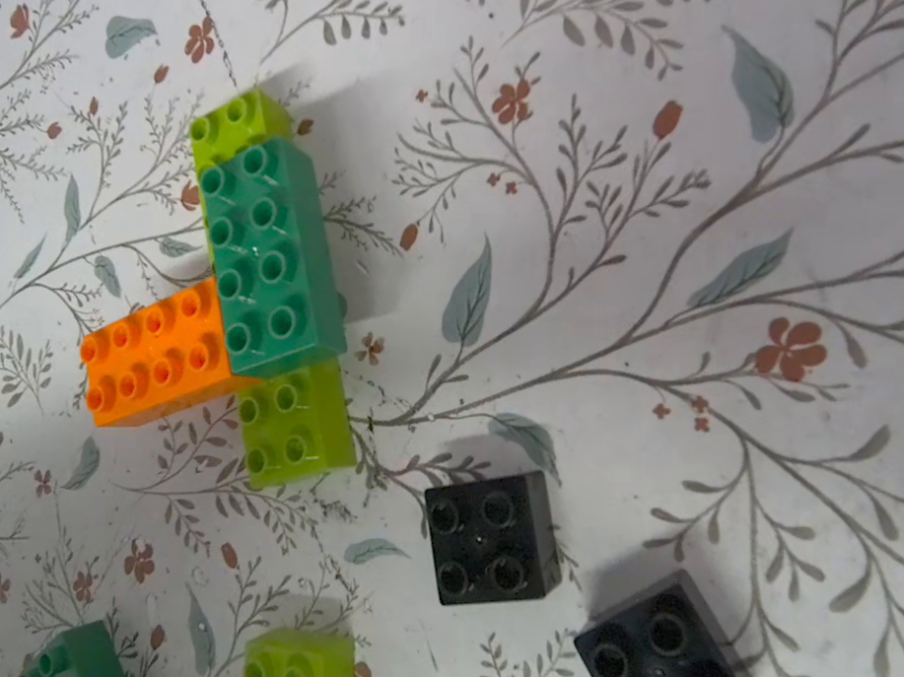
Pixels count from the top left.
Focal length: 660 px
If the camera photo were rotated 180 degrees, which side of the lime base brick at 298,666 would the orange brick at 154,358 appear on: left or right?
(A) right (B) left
A
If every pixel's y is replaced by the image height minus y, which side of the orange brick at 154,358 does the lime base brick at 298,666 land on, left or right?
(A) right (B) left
A
